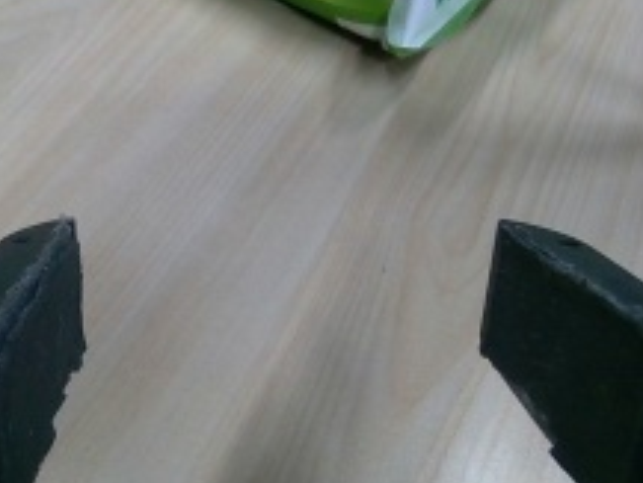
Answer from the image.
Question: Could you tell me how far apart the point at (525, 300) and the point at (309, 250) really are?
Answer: 9.6 cm

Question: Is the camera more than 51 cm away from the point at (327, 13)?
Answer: no

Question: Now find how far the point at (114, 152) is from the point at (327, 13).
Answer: 9.4 cm

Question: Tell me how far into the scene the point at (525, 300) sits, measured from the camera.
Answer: 9.8 cm

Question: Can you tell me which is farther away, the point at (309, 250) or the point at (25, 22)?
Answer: the point at (25, 22)

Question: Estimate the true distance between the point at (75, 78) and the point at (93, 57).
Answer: 1.2 cm

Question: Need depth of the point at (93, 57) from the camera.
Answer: 22.0 cm

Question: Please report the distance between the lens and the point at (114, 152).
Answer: 19.7 cm

